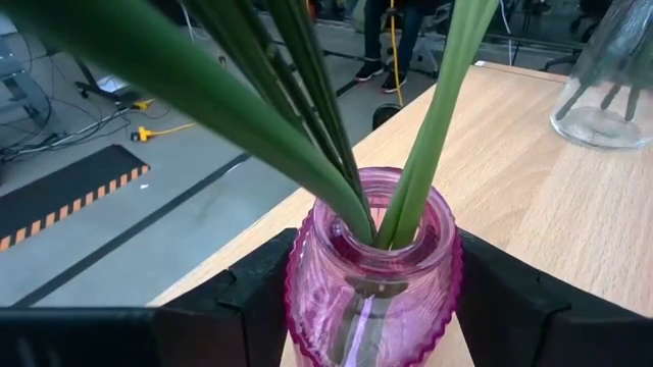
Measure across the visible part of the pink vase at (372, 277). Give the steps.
Actual span ≈ 4.4 cm
Edges: (287, 277), (461, 277)
Span in pixels = 461 - 287 = 174 px
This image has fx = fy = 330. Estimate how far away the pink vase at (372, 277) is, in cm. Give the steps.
Distance = focal length * actual span / span in pixels = 330 * 4.4 / 174 = 8.3 cm
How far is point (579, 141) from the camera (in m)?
0.23
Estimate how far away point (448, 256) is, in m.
0.08
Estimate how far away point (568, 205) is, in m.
0.19
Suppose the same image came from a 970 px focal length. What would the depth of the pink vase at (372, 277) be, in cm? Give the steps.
Distance = focal length * actual span / span in pixels = 970 * 4.4 / 174 = 24.5 cm
